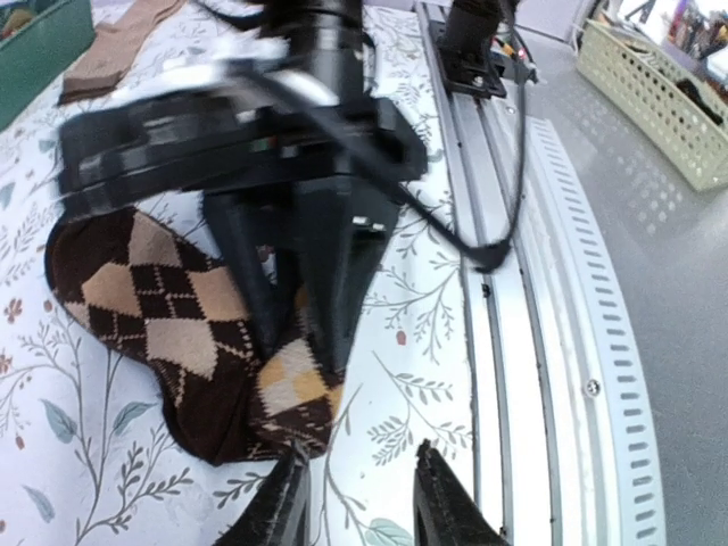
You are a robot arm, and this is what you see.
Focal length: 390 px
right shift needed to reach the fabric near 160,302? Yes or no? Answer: no
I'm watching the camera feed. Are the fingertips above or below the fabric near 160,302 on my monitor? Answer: Below.
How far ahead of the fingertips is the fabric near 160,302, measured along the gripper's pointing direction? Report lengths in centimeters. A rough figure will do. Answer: Approximately 9 cm.
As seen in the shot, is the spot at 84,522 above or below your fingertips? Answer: Below.
